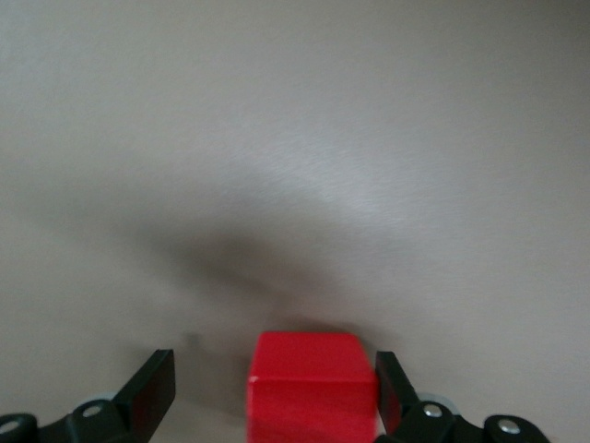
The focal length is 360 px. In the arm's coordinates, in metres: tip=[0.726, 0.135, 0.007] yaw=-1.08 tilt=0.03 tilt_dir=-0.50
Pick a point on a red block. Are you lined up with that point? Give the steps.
Red block: at (312, 382)
Spot straight below the gripper: (275, 360)
Gap right in the image ≈ 0.015 m
Gap up in the image ≈ 0.007 m (measured in the arm's xy plane; from this camera angle, the point appears below the landing spot)
Image right, in the arm's axes = (cos(yaw), sin(yaw)) = (cos(-1.08), sin(-1.08)) = (0.471, -0.882)
Image up, in the arm's axes = (-sin(yaw), cos(yaw)) = (0.882, 0.471)
Move = gap right · image right + gap up · image up = 0.015 · (0.471, -0.882) + 0.007 · (0.882, 0.471) = (0.013, -0.010) m
Goal = tip + move = (0.726, 0.135) + (0.013, -0.010) = (0.739, 0.125) m
Length of the move = √(0.013² + (-0.010)²) = 0.016 m
Lined up (within 0.02 m)? 0.016 < 0.02, so yes
